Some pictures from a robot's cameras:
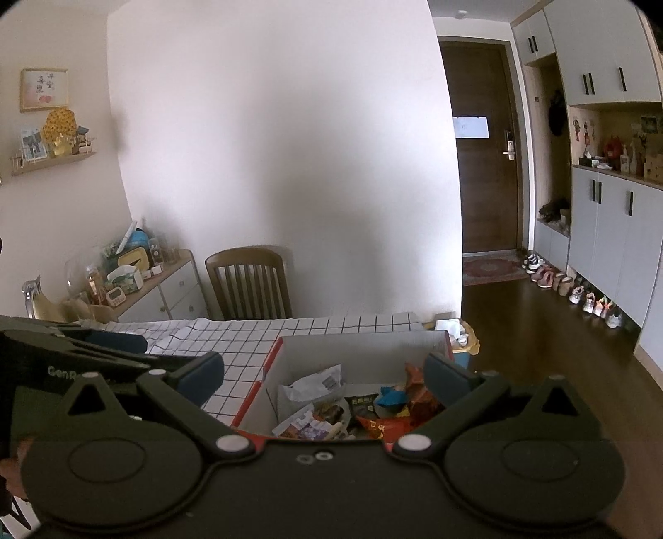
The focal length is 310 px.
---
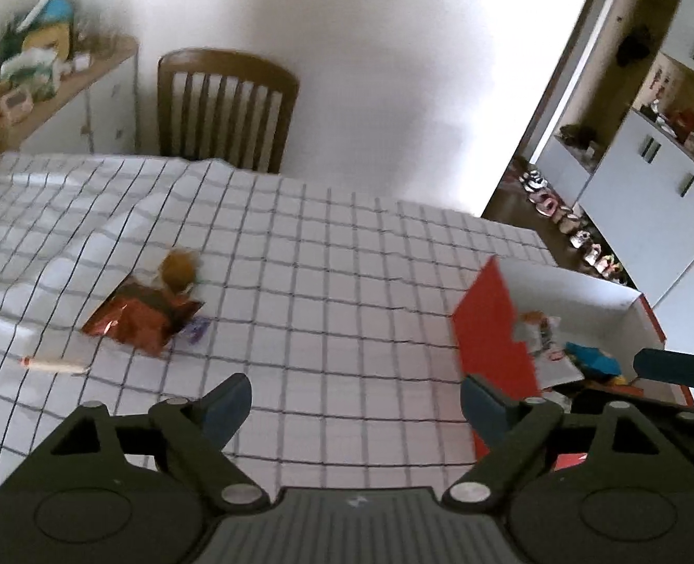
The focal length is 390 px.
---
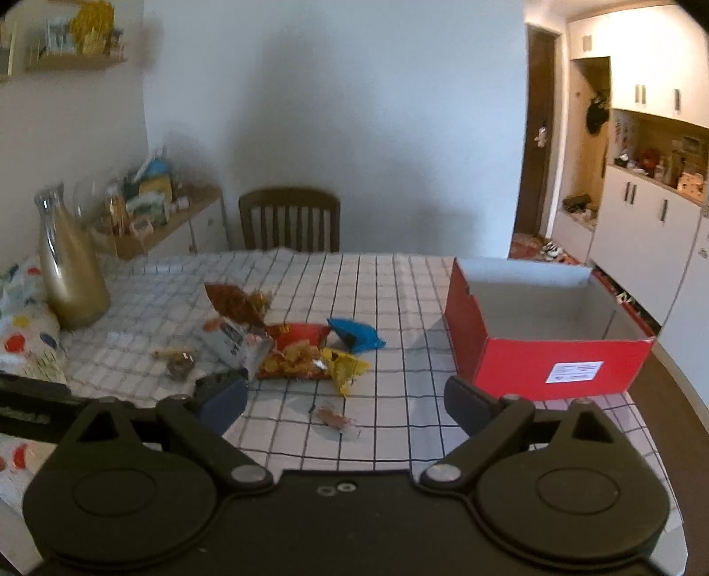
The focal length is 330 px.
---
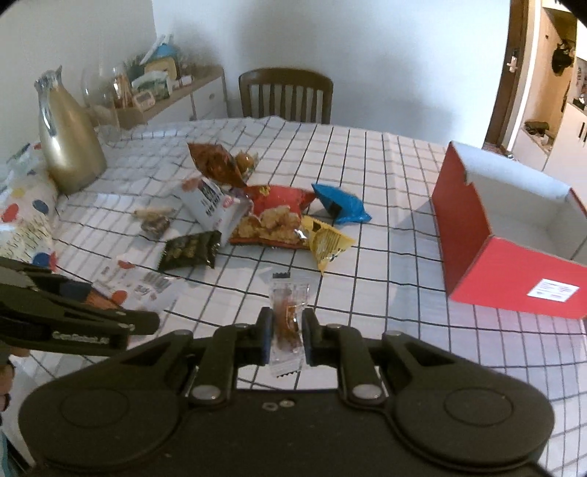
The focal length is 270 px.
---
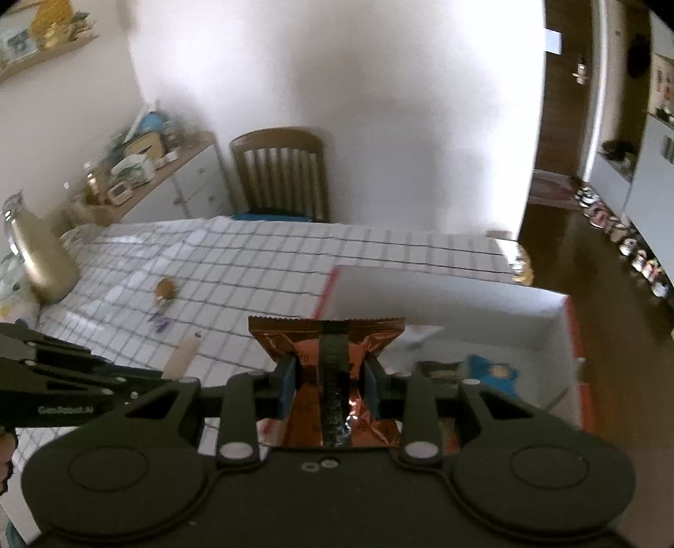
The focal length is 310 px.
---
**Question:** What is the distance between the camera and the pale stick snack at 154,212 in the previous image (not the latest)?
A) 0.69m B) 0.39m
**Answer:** B) 0.39m

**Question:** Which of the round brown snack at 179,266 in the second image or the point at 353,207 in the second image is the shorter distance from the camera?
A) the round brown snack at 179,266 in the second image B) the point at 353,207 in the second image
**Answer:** A) the round brown snack at 179,266 in the second image

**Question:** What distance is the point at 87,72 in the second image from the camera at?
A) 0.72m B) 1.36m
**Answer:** A) 0.72m

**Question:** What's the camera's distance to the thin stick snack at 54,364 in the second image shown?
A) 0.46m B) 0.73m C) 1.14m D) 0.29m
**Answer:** D) 0.29m

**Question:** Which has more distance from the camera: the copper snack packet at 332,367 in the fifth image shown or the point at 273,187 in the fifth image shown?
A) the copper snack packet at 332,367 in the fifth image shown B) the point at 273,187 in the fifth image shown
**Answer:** B) the point at 273,187 in the fifth image shown

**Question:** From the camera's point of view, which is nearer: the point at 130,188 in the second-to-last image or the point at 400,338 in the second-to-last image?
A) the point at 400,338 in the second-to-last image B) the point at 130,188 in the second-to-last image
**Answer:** A) the point at 400,338 in the second-to-last image

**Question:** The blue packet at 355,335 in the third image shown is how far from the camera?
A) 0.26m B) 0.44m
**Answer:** B) 0.44m

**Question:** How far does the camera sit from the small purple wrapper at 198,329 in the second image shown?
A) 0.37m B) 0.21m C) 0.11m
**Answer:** A) 0.37m

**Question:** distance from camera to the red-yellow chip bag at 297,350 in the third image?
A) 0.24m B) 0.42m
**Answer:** B) 0.42m

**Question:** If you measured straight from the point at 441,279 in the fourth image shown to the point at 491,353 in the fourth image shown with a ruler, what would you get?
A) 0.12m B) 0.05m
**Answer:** A) 0.12m

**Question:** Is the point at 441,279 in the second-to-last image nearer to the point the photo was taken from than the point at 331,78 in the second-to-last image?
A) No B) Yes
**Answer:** B) Yes

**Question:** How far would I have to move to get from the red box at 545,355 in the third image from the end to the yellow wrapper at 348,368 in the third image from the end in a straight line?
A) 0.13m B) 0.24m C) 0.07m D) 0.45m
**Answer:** B) 0.24m

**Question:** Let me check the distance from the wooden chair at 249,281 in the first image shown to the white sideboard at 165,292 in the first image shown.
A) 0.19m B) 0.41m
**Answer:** B) 0.41m

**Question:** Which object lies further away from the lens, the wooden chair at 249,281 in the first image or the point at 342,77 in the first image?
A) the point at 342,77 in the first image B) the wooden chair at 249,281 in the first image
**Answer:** B) the wooden chair at 249,281 in the first image

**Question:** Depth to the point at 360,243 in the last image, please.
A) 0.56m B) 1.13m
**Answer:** A) 0.56m

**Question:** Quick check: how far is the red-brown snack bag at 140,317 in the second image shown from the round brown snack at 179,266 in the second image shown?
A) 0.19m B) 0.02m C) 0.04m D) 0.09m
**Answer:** D) 0.09m

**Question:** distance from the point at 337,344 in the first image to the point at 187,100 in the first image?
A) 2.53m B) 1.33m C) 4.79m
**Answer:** B) 1.33m

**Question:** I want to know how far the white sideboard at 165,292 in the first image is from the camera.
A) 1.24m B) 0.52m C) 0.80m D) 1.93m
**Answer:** A) 1.24m

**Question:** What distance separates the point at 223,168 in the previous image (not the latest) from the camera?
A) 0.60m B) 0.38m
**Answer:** B) 0.38m

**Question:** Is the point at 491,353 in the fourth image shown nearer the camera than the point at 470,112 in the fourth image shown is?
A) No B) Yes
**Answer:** B) Yes

